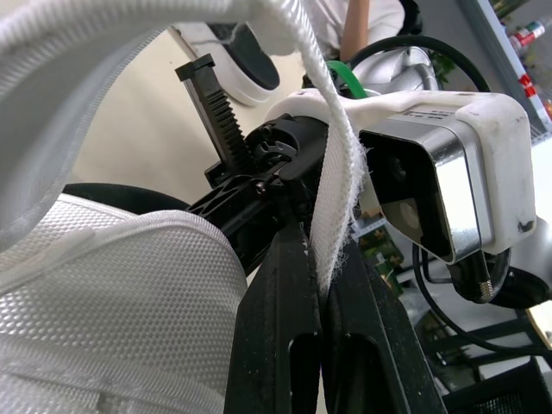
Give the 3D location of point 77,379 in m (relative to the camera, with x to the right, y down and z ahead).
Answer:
(-0.042, 0.037, 0.070)

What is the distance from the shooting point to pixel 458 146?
8.5cm

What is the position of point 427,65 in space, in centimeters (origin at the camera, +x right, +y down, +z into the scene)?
(8.0, -7.4, 17.9)

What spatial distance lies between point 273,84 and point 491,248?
0.858ft

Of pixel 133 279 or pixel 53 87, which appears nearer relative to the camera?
pixel 53 87

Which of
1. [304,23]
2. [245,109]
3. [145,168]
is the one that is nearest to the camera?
[304,23]

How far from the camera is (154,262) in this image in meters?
0.091

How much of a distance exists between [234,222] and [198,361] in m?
0.053

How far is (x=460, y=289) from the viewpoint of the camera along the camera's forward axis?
121 millimetres

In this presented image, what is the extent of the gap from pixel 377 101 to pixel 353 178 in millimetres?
66

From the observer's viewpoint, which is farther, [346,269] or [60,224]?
[60,224]

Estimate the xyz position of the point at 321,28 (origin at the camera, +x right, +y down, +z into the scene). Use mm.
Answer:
(134, -536, 1020)

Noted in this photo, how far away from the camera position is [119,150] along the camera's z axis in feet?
0.607

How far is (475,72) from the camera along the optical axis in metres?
0.172

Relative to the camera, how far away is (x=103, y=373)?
0.073 metres

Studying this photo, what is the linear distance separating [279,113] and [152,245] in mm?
96

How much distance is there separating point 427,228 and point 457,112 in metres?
0.033

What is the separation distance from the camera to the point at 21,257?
0.082 metres

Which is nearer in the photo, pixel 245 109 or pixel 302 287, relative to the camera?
pixel 302 287

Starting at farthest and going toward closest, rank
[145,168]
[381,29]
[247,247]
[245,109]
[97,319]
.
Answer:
[381,29]
[245,109]
[145,168]
[247,247]
[97,319]

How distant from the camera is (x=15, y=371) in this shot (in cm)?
6.8

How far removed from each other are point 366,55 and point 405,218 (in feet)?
0.339

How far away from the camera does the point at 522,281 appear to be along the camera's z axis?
9.98 inches
